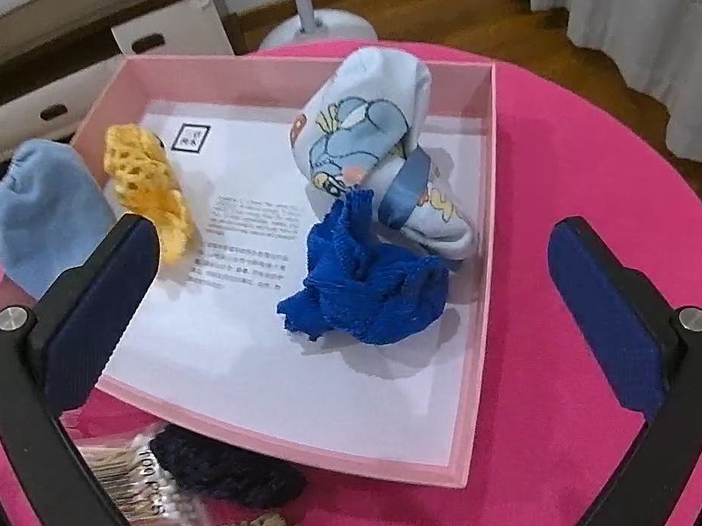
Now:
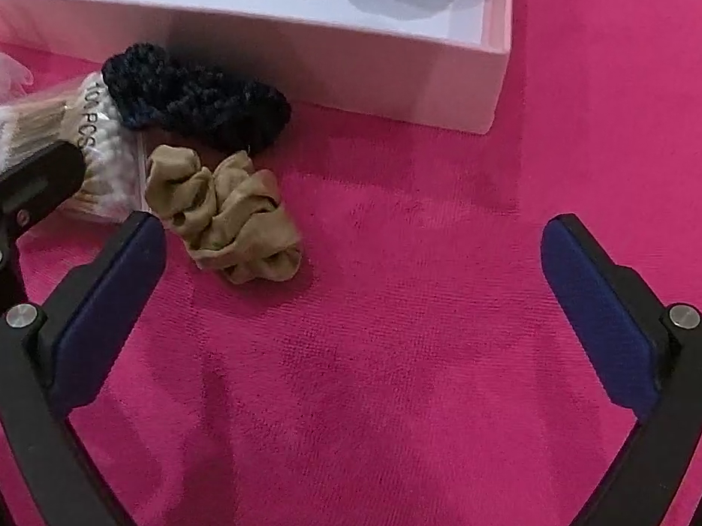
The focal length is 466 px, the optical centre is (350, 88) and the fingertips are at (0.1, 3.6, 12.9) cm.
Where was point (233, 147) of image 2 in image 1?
[266, 506]
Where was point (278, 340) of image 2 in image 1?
out of view
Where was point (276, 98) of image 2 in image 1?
[294, 479]
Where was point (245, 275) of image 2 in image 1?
out of view
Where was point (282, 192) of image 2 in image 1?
out of view
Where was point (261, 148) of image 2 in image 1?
[286, 501]
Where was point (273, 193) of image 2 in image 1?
out of view
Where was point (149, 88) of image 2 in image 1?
[196, 479]
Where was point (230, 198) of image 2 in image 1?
out of view
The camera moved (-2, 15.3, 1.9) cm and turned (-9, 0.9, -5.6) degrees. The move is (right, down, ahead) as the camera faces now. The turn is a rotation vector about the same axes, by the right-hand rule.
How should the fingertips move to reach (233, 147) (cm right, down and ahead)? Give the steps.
Same point in image 1: (266, 506)
Lens distortion: too large to triangulate
Depth by eye: about 16.4 cm
Right of the camera = (x - centre x) * depth / focal length = (233 - 350) * 16.4 / 466 = -4.1 cm
Down from the camera = (y - centre y) * depth / focal length = (147 - 88) * 16.4 / 466 = 2.1 cm
Offset = (right, down, depth) - fingertips = (-4.1, 2.1, 16.4) - (0.1, 3.6, 12.9) = (-4.2, -1.5, 3.5) cm
Between the fingers? no
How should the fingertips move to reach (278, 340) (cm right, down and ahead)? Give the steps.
Same point in image 1: out of view, so can't triangulate
Depth by eye: about 13.7 cm
Right of the camera: about -2.4 cm
Down from the camera: about 8.4 cm
Offset = (right, down, depth) - fingertips = (-2.4, 8.4, 13.7) - (0.1, 3.6, 12.9) = (-2.5, 4.8, 0.8) cm
Between the fingers? no
